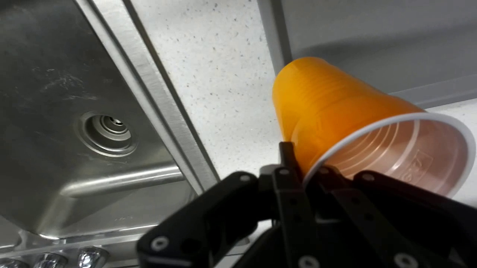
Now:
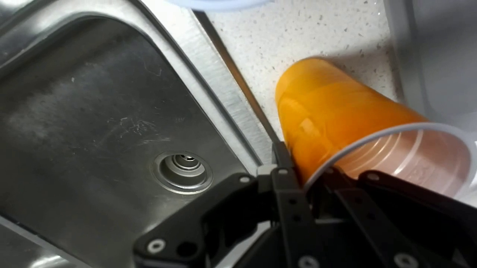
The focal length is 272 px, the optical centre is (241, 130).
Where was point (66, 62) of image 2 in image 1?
out of view
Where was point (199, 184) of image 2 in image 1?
[123, 148]
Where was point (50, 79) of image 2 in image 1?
out of view
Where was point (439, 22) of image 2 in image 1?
[303, 27]
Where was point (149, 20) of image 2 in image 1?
out of view
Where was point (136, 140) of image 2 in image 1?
[62, 94]
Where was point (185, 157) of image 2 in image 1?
[114, 120]
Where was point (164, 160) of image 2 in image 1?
[91, 120]
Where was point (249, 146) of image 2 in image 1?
[156, 107]
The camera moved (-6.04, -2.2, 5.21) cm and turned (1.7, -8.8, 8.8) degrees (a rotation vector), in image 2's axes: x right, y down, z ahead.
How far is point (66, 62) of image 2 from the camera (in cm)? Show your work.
Same point in image 1: out of view, so can't triangulate
Depth: about 36.8 cm
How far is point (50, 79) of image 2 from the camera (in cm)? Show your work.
Same point in image 1: out of view, so can't triangulate
Depth: about 38.7 cm
